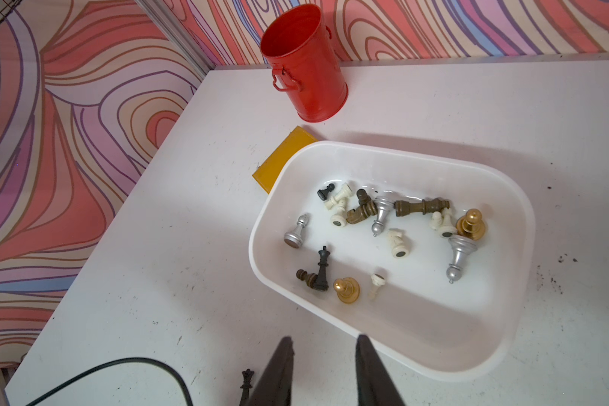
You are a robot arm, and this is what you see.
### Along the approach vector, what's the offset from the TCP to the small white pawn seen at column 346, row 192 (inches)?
Approx. 9.4 in.

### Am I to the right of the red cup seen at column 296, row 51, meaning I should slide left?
Yes.

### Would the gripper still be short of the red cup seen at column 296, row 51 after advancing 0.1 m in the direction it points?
Yes.

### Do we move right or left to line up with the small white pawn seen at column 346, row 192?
right

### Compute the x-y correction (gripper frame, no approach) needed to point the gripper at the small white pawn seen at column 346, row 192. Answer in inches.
Right: 1.0 in and down: 1.8 in.

